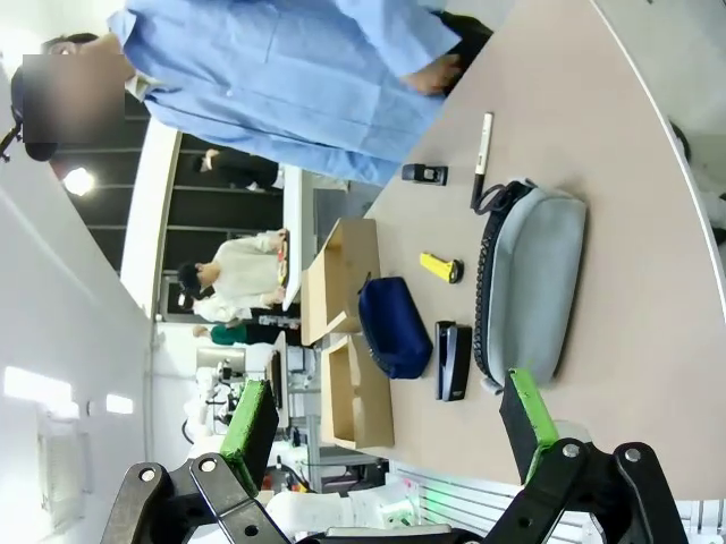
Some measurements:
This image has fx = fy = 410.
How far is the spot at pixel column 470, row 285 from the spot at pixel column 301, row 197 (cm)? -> Straight line: 207.3 cm.
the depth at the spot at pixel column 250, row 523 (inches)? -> 3.0 in, roughly.
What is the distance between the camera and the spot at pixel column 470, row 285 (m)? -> Looks like 0.579 m.
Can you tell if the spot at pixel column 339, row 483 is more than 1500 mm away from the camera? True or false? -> true
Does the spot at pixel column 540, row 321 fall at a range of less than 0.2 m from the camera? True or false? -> false
